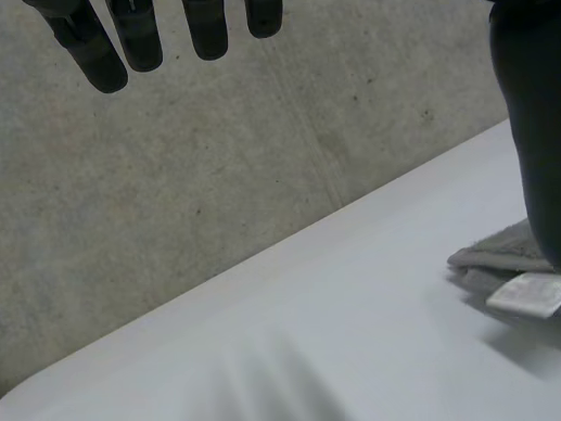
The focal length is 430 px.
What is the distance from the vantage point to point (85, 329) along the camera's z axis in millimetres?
610

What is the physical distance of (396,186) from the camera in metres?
0.677

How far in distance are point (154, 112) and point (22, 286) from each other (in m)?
0.305

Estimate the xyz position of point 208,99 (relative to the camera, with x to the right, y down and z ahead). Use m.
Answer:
(-0.107, -0.166, 0.630)

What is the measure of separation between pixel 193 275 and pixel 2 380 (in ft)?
0.960

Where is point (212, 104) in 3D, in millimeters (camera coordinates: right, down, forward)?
(-102, -158, 632)

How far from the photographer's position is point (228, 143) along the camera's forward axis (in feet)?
2.112

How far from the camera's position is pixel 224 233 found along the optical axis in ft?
2.143

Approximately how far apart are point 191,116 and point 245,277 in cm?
24.9

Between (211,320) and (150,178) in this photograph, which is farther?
(150,178)

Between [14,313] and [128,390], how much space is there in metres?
0.284

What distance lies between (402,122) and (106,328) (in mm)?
569

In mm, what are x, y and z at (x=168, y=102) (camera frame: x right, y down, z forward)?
(-163, -158, 615)

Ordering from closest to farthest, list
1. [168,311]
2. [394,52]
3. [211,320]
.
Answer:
1. [211,320]
2. [168,311]
3. [394,52]

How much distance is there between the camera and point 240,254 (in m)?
0.662

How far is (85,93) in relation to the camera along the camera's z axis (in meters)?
0.585

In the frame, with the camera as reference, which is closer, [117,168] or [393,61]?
[117,168]

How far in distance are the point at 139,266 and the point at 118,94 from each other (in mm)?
248

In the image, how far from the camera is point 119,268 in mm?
616

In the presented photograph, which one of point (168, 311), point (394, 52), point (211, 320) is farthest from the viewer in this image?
point (394, 52)

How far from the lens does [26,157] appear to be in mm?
573

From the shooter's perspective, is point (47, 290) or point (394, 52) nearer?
point (47, 290)

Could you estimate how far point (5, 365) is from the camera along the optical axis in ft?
1.924
